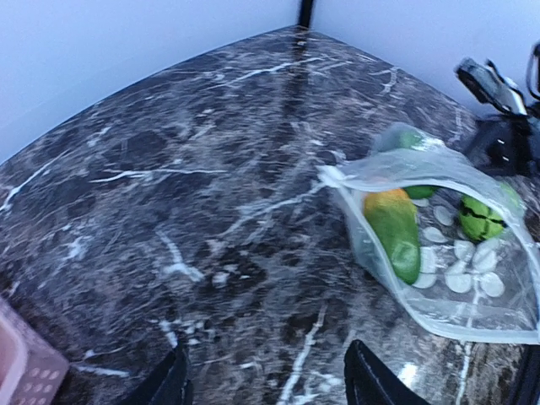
Depth to point column 374, row 341, please. (in cm) Round it. Use a full sentence.
Answer: Along the camera's viewing axis, point column 374, row 341 is 23 cm out.
What's the straight distance from point column 263, row 86 over to point column 116, row 310? (in cm) Round it. Use a full sentence.
Answer: Between point column 263, row 86 and point column 116, row 310, the distance is 40 cm.
How long would a straight line from point column 137, row 54 to point column 374, row 341 be? (in cm) Round it. Use a full sentence.
Answer: As the crow flies, point column 137, row 54 to point column 374, row 341 is 56 cm.
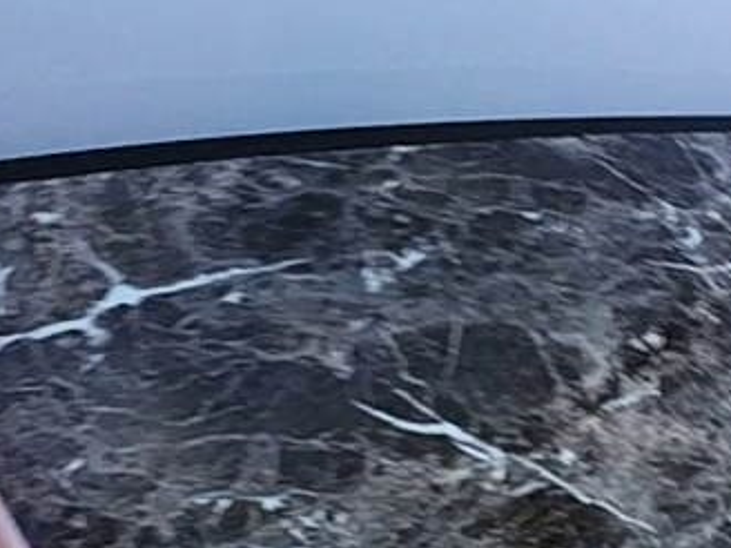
Depth to point column 415, row 542, please. (in cm) Round it. Use a full sentence.
Answer: Along the camera's viewing axis, point column 415, row 542 is 34 cm out.
What's the straight distance from point column 620, row 511 over to point column 61, row 357? (in cm) Round it. Use a full sentence.
Answer: Between point column 620, row 511 and point column 61, row 357, the distance is 29 cm.
How long would a straight line from point column 415, row 542 to point column 618, row 10 be? (in cm) Round it. Use a full sentence.
Answer: As the crow flies, point column 415, row 542 to point column 618, row 10 is 38 cm.
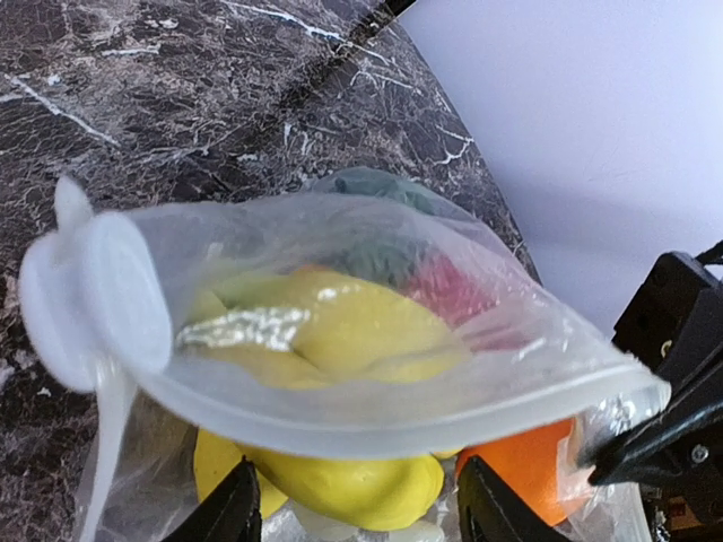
Depth to point column 173, row 31, please. (in cm) Round it. Use a full sentence.
Answer: Along the camera's viewing axis, point column 173, row 31 is 23 cm out.
What's the straight distance from point column 119, row 183 over to point column 366, row 127? (in cm) Round it. Use a full sentence.
Answer: Between point column 119, row 183 and point column 366, row 127, the distance is 24 cm.
How long would a straight line from point column 72, row 150 to point column 449, row 147 be? (in cm) Round it. Use a full sentence.
Answer: As the crow flies, point column 72, row 150 to point column 449, row 147 is 43 cm.
